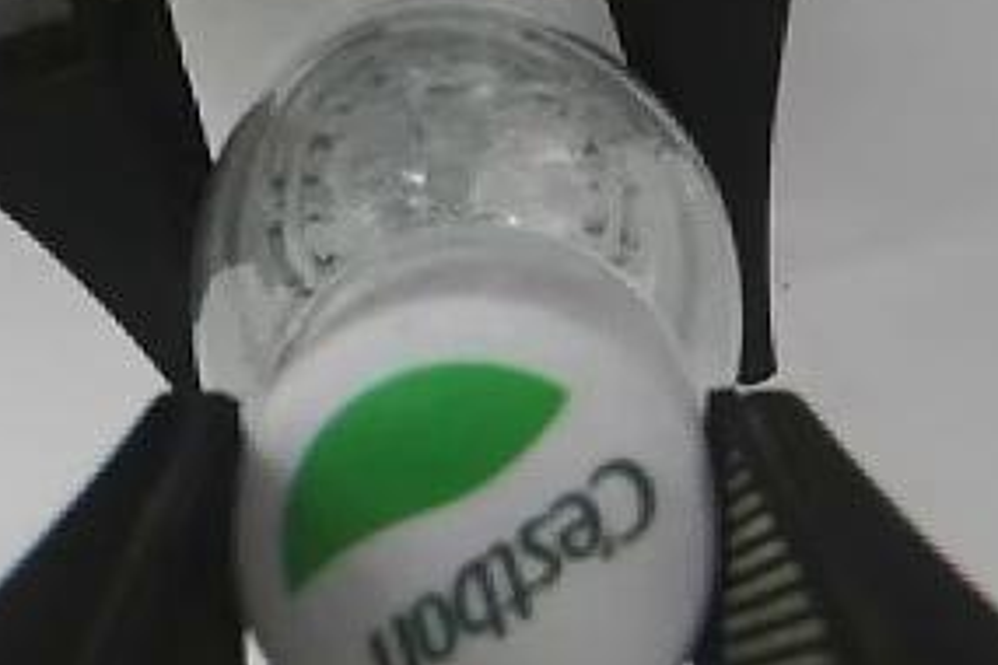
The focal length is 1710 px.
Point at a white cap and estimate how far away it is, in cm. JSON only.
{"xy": [474, 498], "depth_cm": 10.1}
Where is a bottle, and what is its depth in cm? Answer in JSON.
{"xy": [474, 299], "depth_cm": 10.2}
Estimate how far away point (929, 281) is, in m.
0.287
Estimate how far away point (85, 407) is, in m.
0.288
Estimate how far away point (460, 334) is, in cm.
10.1
